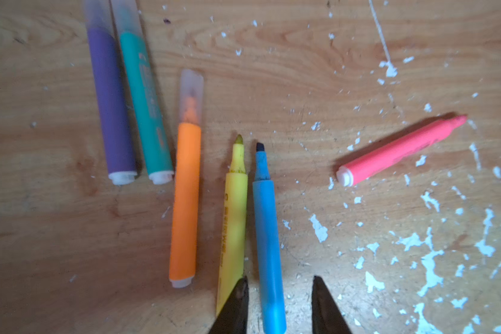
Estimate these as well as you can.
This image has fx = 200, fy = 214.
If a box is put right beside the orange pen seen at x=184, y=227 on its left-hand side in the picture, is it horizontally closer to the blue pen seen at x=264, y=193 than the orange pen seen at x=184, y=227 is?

no

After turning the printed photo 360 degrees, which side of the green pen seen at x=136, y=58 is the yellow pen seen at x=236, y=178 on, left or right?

right

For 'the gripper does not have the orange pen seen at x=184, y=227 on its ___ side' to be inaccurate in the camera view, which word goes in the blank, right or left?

left

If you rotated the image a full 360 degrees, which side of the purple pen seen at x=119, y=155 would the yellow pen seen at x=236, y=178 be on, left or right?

right

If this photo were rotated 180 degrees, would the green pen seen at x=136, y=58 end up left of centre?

no

